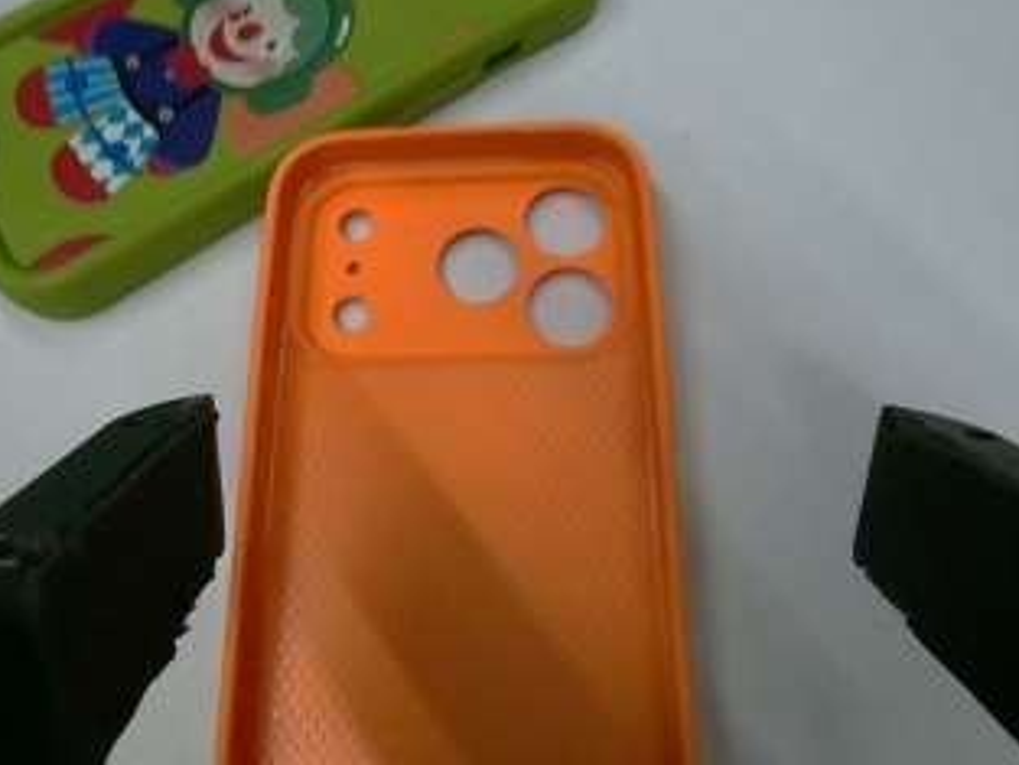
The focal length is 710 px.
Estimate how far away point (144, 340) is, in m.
0.149
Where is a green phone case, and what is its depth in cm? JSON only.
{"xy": [219, 96], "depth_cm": 15.4}
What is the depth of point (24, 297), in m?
0.142
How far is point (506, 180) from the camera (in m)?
0.150
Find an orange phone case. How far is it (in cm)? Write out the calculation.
Location: (463, 506)
Opposite edges: (245, 444), (675, 444)
Size in pixels = 675 - 245 = 430 px
Real size ~ 7.8 cm
Distance from the camera = focal length * real size / size in pixels = 710 * 7.8 / 430 = 12.9 cm
